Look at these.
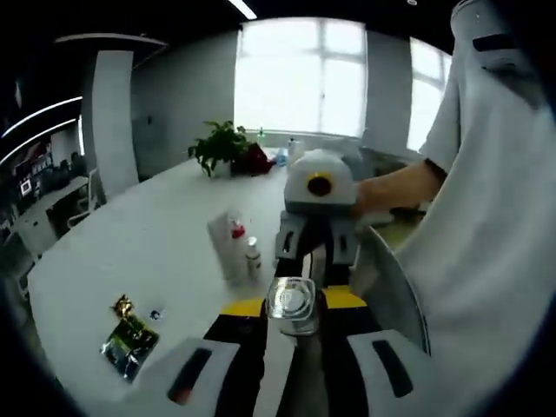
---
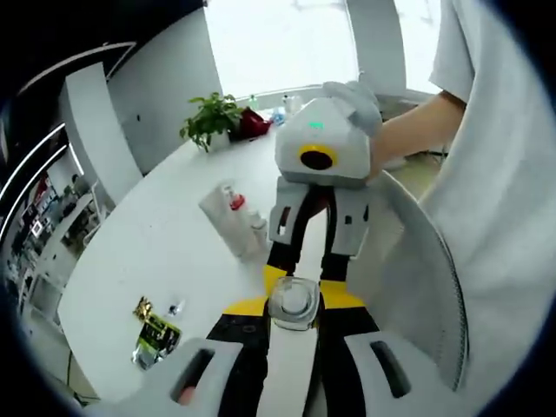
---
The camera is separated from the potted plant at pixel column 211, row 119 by eight hundred forty-three millimetres.
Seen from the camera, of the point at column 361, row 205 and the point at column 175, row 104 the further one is the point at column 175, row 104.
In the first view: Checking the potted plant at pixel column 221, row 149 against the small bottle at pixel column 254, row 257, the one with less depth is the small bottle.
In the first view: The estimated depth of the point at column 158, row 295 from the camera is three hundred forty-six millimetres.
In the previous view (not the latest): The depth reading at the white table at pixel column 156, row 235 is five hundred fifty-five millimetres.
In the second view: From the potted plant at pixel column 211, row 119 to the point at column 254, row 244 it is seven hundred sixty-three millimetres.
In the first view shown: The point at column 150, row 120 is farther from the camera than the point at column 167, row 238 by one thousand eight hundred seventy-six millimetres.
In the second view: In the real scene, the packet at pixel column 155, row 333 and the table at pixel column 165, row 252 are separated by two hundred fifty-four millimetres, point to point.
